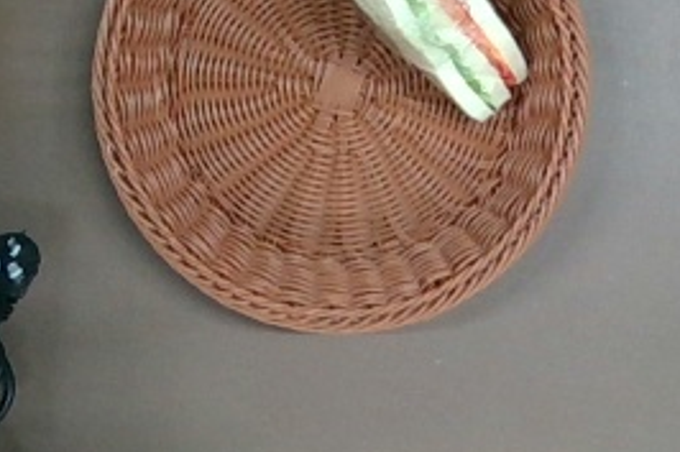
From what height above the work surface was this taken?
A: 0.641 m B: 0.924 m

A

